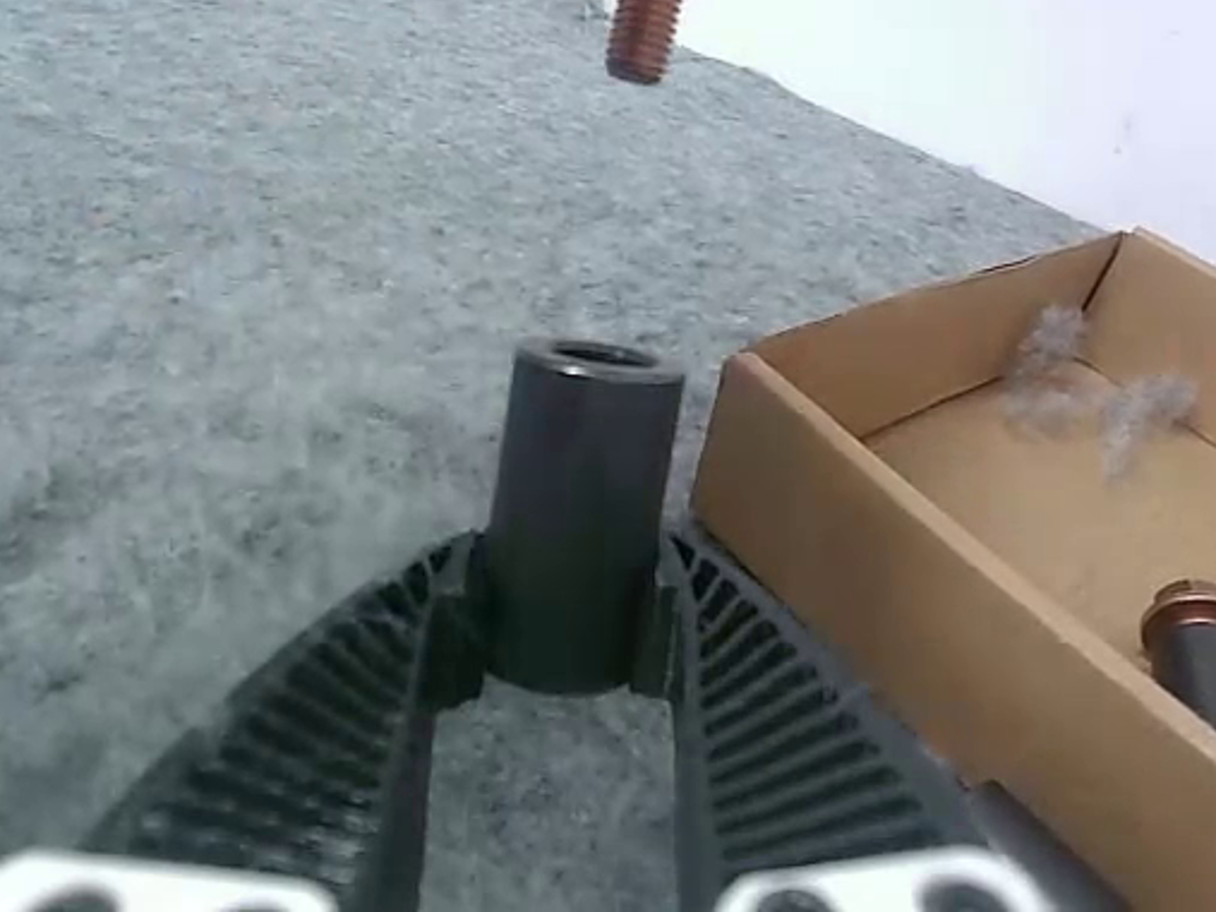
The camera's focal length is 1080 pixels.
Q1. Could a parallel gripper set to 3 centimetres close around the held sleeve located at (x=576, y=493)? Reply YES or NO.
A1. YES.

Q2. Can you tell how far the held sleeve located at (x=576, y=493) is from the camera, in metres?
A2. I'd say 0.117 metres.

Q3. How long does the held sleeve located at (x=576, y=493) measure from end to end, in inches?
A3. I'd say 1.6 inches.

